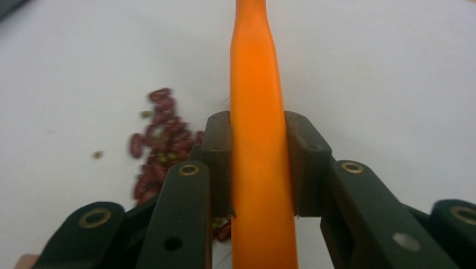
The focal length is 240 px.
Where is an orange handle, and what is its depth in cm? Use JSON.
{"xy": [263, 235], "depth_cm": 7.5}
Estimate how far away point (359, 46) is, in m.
0.21
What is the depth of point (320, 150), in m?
0.07
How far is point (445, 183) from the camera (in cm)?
16.1
